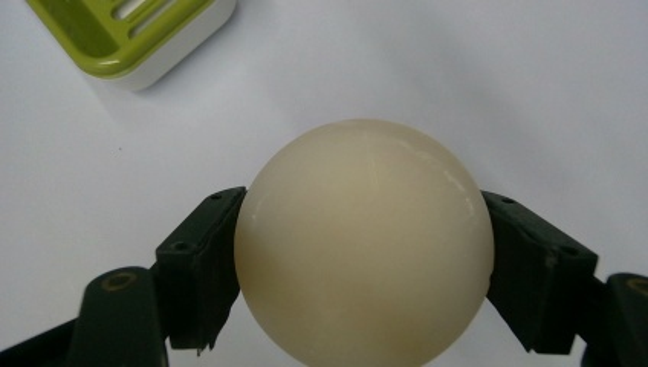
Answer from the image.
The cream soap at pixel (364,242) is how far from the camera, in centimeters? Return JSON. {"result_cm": 7.4}
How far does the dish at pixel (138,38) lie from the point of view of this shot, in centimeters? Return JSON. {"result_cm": 16.2}
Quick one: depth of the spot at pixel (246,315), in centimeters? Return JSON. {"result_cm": 18.4}
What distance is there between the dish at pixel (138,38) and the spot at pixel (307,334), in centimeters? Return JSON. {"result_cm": 16.2}
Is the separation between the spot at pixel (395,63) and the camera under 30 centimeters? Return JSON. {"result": true}
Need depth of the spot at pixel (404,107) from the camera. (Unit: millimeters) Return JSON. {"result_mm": 186}
